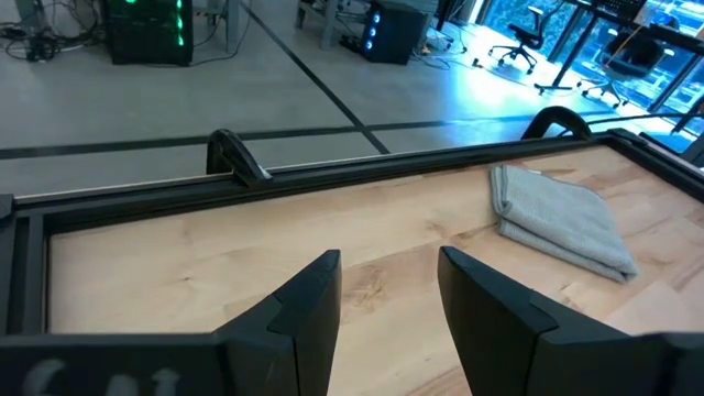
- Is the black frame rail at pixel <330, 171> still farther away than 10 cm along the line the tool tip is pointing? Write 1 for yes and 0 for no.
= 1
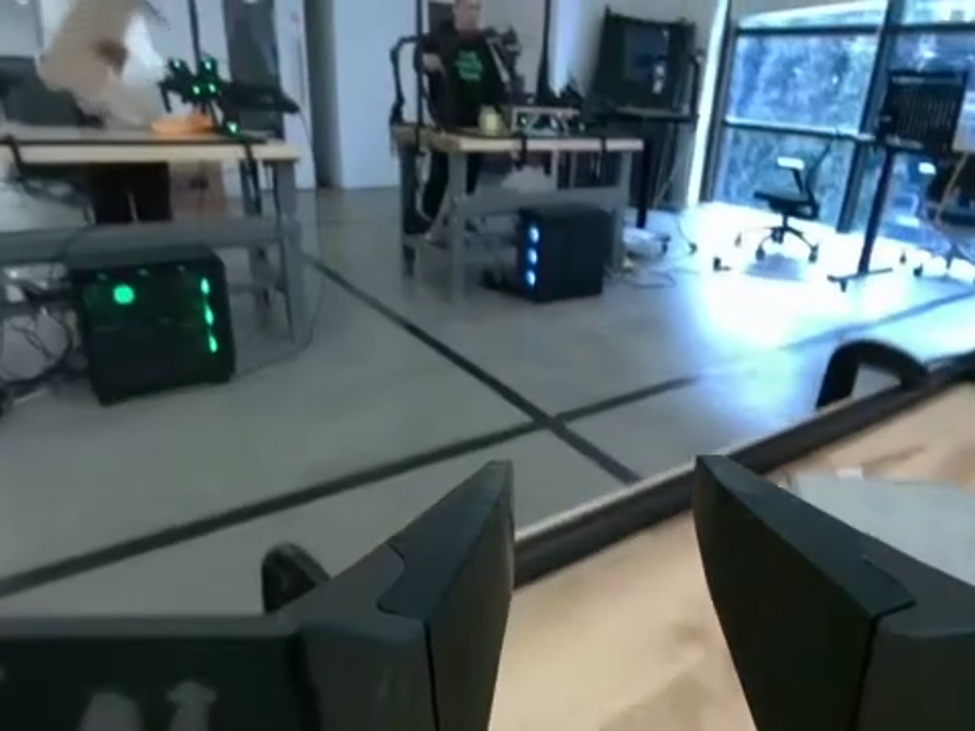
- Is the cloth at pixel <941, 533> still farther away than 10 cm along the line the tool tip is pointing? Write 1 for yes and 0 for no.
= 1
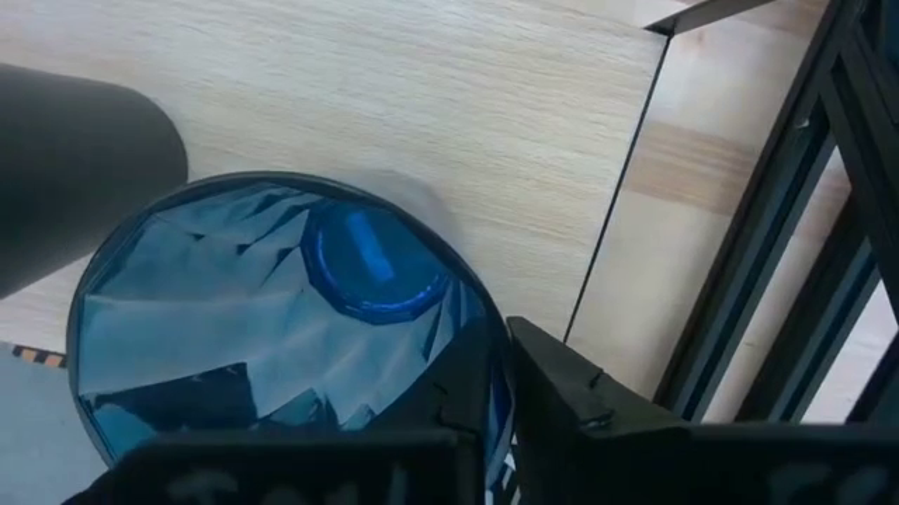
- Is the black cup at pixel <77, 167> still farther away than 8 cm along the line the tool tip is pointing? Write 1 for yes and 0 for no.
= 0
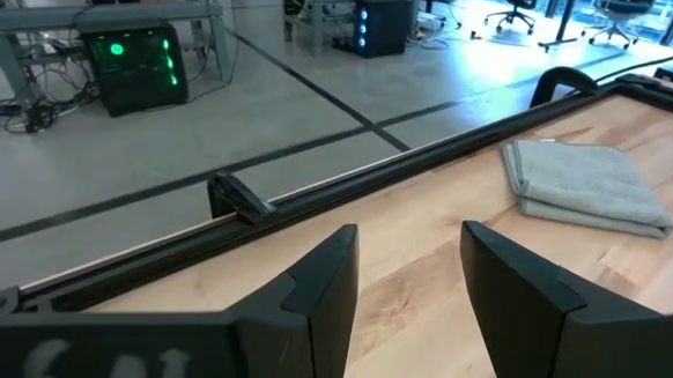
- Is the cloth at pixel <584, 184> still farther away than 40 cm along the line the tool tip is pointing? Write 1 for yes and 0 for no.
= 0
